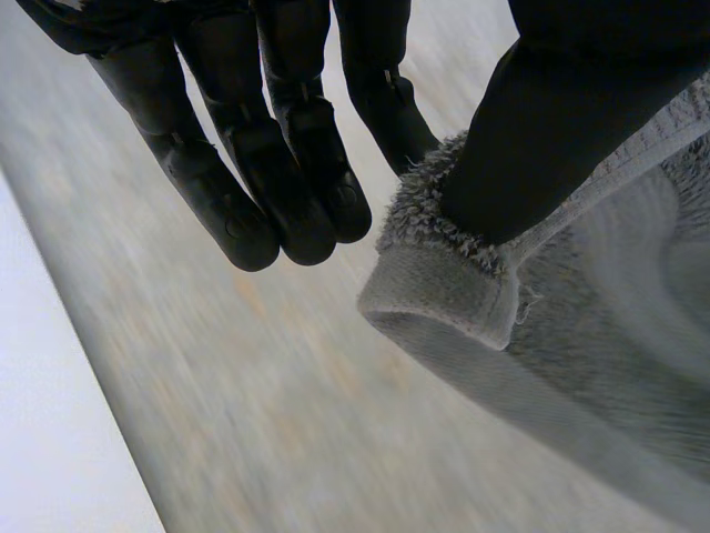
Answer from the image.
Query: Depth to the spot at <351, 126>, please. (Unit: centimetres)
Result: 60.5 centimetres
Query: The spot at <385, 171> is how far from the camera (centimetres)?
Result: 57.8 centimetres
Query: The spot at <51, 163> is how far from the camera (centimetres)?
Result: 69.0 centimetres
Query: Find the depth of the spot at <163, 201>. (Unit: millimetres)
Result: 627 millimetres
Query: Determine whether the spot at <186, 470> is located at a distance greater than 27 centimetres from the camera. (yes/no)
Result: Yes
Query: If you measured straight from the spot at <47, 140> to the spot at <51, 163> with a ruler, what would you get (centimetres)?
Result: 4.6 centimetres
